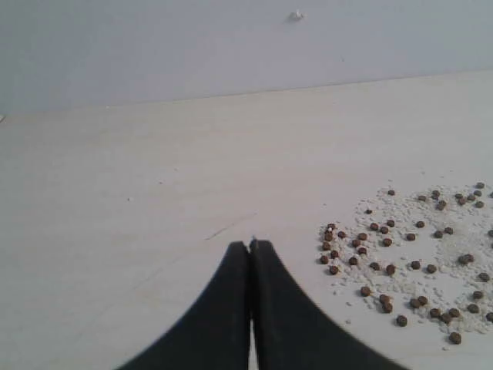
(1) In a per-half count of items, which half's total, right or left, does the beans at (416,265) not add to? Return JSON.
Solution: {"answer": "left"}
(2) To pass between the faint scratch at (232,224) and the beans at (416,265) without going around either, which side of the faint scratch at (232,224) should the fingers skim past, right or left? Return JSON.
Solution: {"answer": "right"}
